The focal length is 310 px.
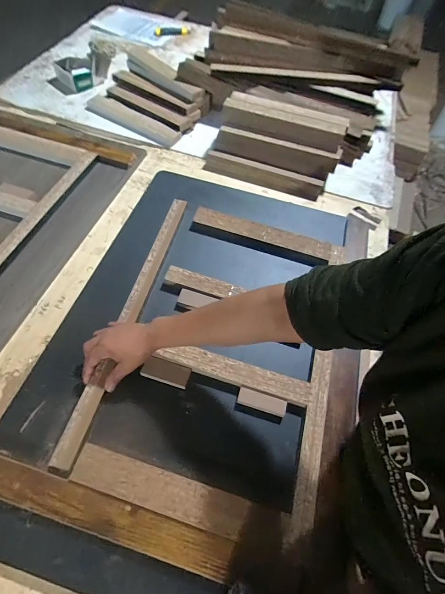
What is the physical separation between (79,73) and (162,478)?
1.134 meters

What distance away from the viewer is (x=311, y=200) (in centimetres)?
83.6

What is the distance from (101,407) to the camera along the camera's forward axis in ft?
1.632

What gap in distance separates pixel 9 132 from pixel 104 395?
2.543 ft

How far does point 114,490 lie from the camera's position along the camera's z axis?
0.439 metres

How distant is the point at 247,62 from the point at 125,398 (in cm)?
101.1

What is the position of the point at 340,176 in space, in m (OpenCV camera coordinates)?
(0.347, -0.355, 0.928)

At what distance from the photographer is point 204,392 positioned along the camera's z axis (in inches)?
21.05

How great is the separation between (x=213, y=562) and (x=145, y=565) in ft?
0.296

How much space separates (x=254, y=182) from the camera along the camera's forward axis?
857 millimetres

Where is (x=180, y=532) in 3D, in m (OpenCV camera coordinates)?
(-0.057, 0.316, 0.423)

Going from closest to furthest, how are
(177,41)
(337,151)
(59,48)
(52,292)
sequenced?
(52,292) → (337,151) → (59,48) → (177,41)

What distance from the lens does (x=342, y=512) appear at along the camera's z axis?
1.473 ft

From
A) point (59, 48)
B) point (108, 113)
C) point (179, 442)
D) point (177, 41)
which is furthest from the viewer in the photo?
point (177, 41)

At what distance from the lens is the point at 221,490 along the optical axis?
17.50 inches

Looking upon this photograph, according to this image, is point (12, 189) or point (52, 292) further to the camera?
point (12, 189)

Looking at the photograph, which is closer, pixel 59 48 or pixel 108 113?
pixel 108 113

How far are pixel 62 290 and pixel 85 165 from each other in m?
0.345

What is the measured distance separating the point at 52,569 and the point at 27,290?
450mm

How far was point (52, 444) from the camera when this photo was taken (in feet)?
1.575

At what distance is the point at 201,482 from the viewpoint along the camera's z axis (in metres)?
0.449

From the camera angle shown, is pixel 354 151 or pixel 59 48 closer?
pixel 354 151

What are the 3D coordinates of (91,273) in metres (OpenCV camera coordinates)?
(-0.275, -0.049, 0.664)
